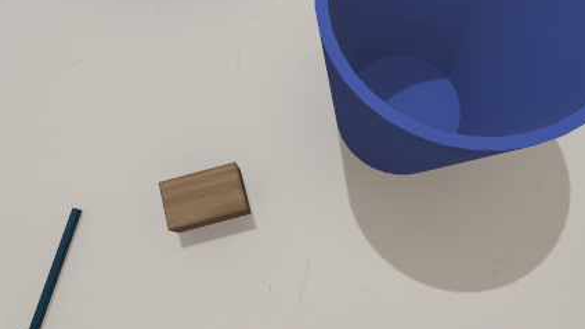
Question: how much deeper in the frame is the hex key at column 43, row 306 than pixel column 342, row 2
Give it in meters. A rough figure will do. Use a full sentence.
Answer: The depth gap between pixel column 342, row 2 and the farther hex key at column 43, row 306 is 0.05 metres.

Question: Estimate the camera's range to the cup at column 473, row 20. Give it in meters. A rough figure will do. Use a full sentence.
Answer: Relative to the camera, the cup at column 473, row 20 sits at a depth of 0.18 metres.

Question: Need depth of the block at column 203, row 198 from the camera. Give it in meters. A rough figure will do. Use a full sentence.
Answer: From where the picture was taken, the block at column 203, row 198 is about 0.19 metres away.

